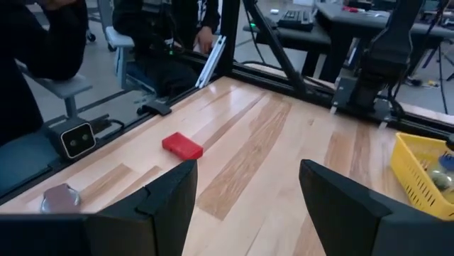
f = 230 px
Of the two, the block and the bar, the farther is the block.
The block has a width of 3.6 cm.
